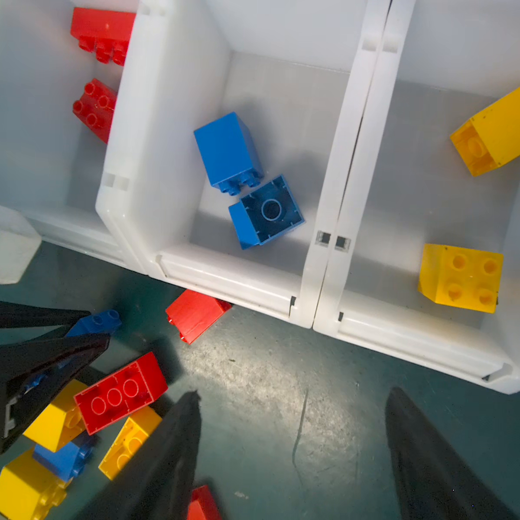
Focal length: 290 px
to get centred horizontally in the frame, the long red lego near 120,391 needs to go right.
Direction to move the gripper sideways, away from the blue lego near 99,321: right.
